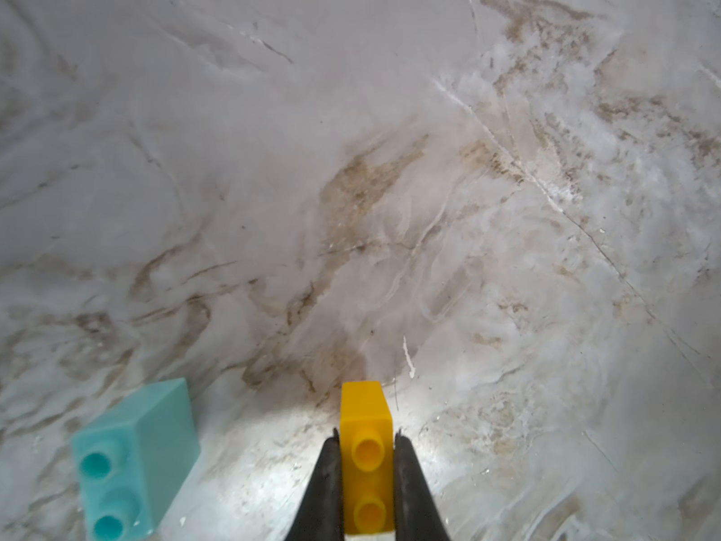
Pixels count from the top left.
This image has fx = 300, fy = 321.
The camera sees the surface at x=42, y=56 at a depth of 115 millimeters.
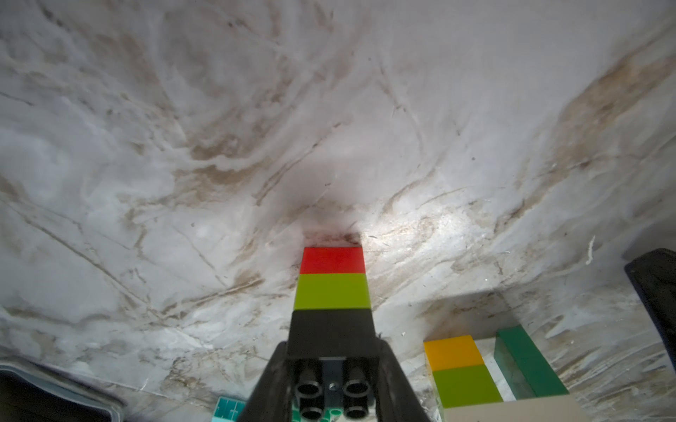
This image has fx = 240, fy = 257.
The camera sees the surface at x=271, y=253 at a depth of 130 millimeters.
